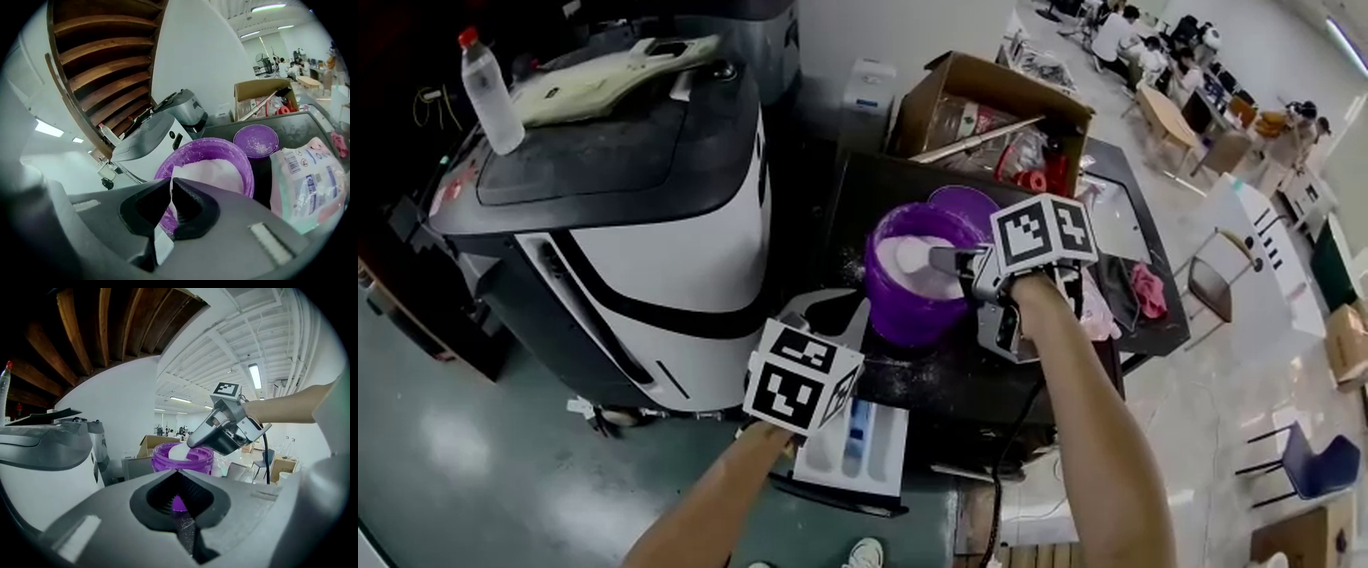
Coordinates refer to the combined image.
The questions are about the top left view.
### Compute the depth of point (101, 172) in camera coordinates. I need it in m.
2.978

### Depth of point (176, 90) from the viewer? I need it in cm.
128.3

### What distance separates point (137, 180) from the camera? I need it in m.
0.558

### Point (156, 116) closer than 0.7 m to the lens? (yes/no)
yes

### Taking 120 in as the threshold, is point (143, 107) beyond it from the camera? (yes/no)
no

